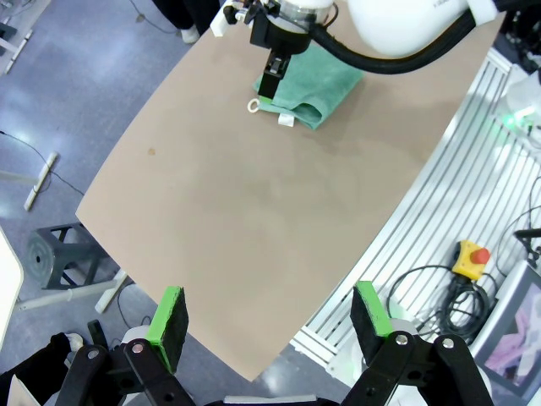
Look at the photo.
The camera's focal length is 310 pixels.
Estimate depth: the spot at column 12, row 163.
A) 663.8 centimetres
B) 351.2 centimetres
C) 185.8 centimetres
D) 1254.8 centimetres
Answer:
C)
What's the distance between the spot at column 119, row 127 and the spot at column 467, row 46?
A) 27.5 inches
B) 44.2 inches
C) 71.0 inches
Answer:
C)
